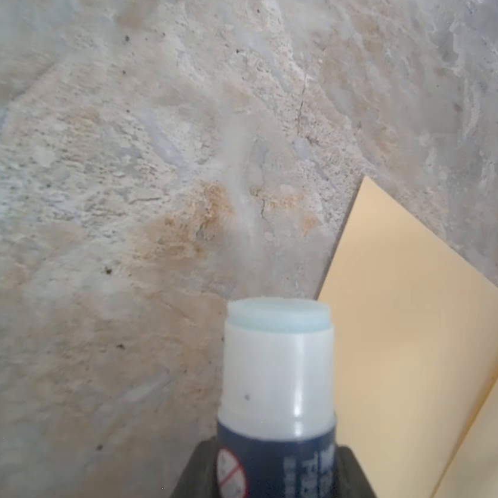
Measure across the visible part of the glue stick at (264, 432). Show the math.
True size ≈ 2.3 cm
Edges: (217, 431), (334, 434)
Size in pixels = √((334 - 217)² + (434 - 431)²) = 117 px
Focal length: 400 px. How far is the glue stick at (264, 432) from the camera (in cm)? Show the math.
Depth = focal length × true size / size in pixels = 400 × 2.3 / 117 = 7.9 cm
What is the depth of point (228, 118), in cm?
12.9
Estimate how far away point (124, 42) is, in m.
0.12
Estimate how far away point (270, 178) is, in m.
0.13
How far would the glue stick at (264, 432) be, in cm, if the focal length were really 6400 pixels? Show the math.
Depth = focal length × true size / size in pixels = 6400 × 2.3 / 117 = 125.8 cm
